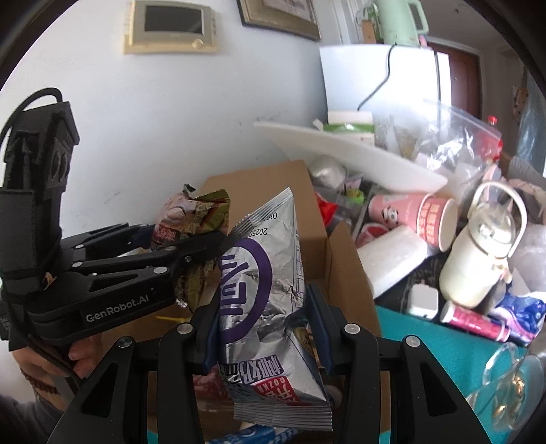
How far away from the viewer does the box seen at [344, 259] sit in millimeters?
Roughly 206 mm
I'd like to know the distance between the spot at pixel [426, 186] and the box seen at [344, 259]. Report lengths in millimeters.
Roughly 225 mm
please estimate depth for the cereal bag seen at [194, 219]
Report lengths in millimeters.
Roughly 134 mm
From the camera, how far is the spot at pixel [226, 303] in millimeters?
Roughly 90 mm
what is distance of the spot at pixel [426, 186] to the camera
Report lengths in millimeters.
Roughly 274 mm
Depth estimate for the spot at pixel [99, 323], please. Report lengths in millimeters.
Roughly 62 mm
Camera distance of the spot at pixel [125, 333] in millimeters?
Roughly 180 mm
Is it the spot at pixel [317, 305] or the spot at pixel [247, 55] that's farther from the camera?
The spot at pixel [247, 55]
